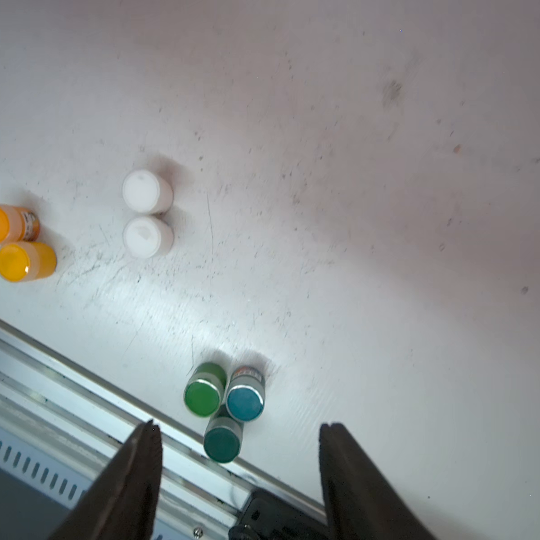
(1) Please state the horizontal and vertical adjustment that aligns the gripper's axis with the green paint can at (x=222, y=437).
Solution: Left by 2.1 centimeters, down by 14.7 centimeters.
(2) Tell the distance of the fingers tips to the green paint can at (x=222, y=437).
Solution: About 18.4 centimeters.
